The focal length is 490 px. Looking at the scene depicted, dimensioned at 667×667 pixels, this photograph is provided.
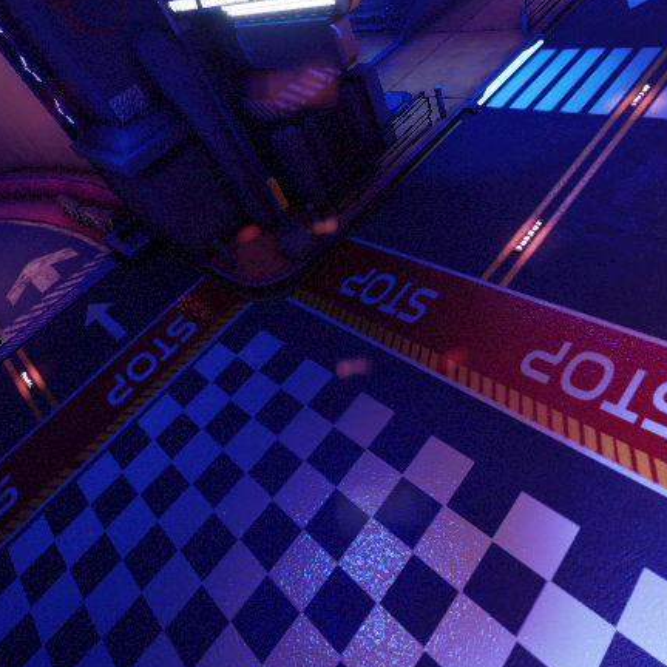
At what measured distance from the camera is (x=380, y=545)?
863 centimetres

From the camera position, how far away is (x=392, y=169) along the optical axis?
15.2m

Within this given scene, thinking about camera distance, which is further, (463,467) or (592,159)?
(592,159)

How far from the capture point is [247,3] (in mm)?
7666

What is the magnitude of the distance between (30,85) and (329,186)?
32.8ft

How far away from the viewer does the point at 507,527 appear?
26.6ft

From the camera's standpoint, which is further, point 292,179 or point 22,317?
point 22,317

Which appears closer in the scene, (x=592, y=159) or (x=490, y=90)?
(x=592, y=159)

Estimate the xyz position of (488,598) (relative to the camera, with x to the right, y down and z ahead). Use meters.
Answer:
(2.28, 3.82, 7.63)

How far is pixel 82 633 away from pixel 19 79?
18.5 m

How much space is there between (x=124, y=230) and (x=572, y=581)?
17.8 m

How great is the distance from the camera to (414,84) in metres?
18.3

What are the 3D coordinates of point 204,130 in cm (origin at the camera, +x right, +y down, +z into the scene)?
(-354, -562, 1310)

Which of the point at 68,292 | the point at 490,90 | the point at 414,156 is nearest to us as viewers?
the point at 414,156

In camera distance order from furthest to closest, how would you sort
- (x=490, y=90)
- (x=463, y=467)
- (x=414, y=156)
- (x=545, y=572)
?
(x=490, y=90)
(x=414, y=156)
(x=463, y=467)
(x=545, y=572)

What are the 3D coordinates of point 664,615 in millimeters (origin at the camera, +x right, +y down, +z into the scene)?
(4321, 3624, 6803)

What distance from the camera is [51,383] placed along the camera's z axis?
48.6ft

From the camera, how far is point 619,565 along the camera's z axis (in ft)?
23.9

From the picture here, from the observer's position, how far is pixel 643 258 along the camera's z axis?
10.2 metres

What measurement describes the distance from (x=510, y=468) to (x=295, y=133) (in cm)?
998

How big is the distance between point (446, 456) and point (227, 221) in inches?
411

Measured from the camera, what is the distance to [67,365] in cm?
1512

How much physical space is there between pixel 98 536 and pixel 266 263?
25.7 ft
